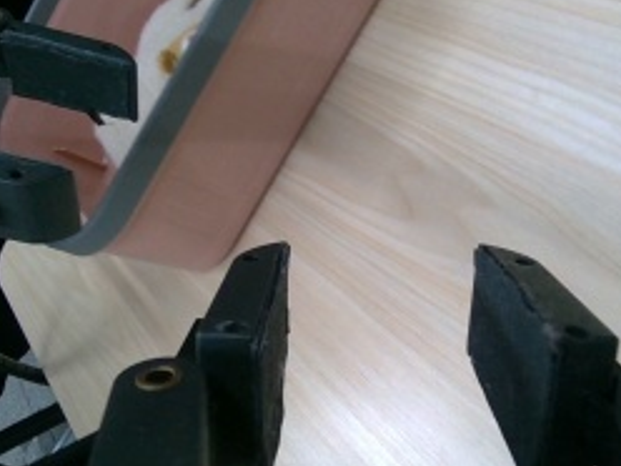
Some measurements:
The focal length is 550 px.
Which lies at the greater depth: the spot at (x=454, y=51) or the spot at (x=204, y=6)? the spot at (x=204, y=6)
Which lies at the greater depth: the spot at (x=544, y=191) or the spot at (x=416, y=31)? the spot at (x=416, y=31)
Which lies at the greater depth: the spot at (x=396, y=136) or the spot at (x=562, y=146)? the spot at (x=396, y=136)
